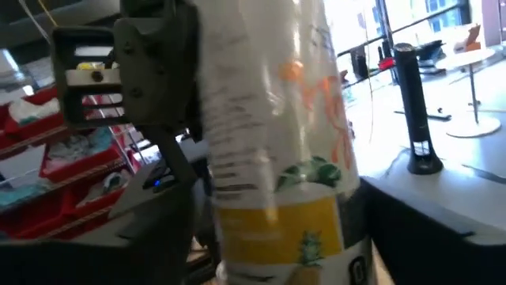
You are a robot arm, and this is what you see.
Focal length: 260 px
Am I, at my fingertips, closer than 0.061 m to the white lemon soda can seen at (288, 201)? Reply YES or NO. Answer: YES
